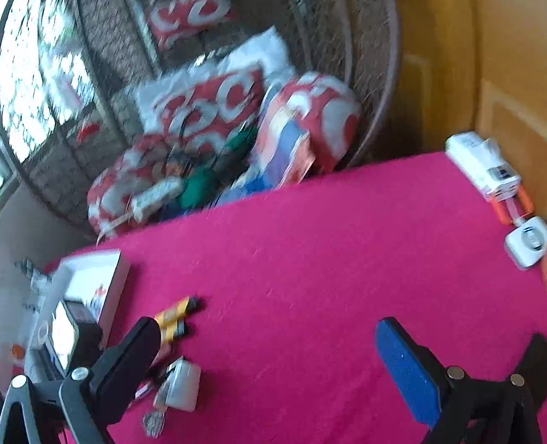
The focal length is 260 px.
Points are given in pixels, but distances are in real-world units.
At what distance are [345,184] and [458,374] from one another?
1.281 ft

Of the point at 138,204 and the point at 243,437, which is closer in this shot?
the point at 243,437

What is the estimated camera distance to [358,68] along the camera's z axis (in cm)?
48.7

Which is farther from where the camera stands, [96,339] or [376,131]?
[376,131]

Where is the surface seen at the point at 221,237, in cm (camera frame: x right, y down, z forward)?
(-8.8, 2.5, 43.0)

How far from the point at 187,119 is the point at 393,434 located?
2.900ft

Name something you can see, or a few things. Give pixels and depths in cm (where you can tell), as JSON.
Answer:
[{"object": "cloth", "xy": [312, 253], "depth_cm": 35.8}, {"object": "white plug", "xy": [529, 242]}, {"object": "yellow lighters", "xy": [176, 320], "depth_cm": 33.5}]

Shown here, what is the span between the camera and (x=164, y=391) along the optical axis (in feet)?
0.81

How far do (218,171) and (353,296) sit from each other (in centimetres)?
43.8

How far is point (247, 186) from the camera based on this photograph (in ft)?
1.78

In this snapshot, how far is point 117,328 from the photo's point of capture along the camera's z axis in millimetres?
356

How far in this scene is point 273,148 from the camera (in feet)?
1.71

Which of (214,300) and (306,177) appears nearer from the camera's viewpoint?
(214,300)

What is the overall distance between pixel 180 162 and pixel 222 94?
0.841 ft

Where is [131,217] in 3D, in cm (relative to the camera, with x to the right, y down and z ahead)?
(-32.9, -1.6, 53.2)

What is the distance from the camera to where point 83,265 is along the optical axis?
0.47 metres

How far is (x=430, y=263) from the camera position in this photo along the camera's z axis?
0.29 metres

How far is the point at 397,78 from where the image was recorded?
0.36 meters
